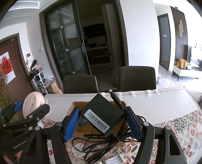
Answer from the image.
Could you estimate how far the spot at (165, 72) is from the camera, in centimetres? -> 216 cm
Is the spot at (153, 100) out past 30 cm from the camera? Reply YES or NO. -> YES
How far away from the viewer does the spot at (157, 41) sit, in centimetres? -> 98 cm
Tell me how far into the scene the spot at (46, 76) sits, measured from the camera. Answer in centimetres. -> 167 cm
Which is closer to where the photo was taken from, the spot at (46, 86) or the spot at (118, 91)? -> The spot at (118, 91)
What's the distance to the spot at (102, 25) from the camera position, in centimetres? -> 258 cm
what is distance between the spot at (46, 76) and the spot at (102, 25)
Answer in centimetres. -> 263 cm
